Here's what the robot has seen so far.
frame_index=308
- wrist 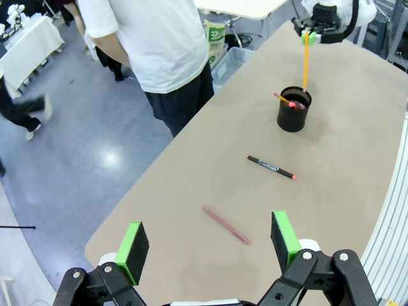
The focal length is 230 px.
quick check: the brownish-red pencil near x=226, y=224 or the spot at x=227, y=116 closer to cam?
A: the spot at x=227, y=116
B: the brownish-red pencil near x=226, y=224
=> B: the brownish-red pencil near x=226, y=224
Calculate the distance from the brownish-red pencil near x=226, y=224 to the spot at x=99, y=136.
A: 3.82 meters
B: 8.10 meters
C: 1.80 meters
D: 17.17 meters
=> C: 1.80 meters
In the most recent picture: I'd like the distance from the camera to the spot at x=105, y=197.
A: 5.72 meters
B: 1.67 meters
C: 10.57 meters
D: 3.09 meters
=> B: 1.67 meters
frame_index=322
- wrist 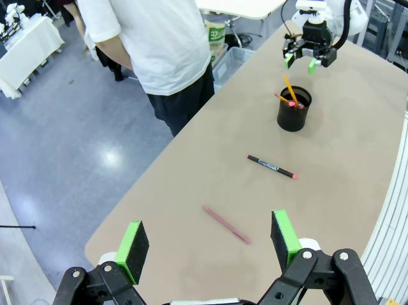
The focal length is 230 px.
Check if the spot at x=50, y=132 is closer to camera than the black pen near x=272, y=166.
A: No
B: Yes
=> A: No
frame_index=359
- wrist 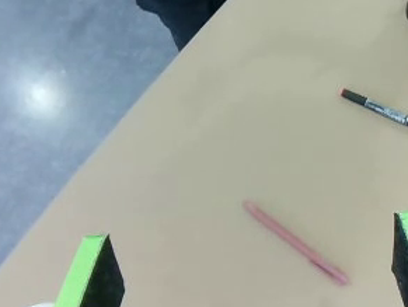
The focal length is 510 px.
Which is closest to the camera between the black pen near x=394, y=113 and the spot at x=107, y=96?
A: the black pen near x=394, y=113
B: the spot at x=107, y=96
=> A: the black pen near x=394, y=113
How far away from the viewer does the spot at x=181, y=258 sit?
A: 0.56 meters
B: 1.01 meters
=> A: 0.56 meters
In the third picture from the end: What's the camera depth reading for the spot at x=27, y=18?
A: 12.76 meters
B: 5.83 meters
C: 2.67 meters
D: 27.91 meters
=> C: 2.67 meters
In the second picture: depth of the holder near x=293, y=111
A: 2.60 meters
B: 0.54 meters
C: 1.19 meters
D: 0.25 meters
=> B: 0.54 meters
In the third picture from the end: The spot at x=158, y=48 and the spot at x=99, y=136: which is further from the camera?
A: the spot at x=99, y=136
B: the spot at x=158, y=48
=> A: the spot at x=99, y=136
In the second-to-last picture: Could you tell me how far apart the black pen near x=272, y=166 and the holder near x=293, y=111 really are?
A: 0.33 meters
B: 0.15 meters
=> B: 0.15 meters
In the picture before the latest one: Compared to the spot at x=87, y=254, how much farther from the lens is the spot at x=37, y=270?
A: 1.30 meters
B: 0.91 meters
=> B: 0.91 meters
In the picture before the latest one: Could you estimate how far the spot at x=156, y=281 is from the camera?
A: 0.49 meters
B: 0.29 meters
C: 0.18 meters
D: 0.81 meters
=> A: 0.49 meters
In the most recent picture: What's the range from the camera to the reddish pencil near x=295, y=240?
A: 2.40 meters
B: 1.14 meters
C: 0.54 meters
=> C: 0.54 meters
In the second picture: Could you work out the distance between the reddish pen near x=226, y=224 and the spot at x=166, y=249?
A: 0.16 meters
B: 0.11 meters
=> A: 0.16 meters
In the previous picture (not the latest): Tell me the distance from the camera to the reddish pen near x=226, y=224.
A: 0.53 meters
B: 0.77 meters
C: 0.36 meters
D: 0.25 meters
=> A: 0.53 meters
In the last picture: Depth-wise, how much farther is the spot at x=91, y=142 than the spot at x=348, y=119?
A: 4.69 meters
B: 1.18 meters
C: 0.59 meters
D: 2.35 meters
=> B: 1.18 meters
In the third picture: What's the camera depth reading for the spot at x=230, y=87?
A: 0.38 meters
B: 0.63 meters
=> B: 0.63 meters
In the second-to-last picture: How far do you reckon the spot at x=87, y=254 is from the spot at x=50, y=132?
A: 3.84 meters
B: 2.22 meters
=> B: 2.22 meters
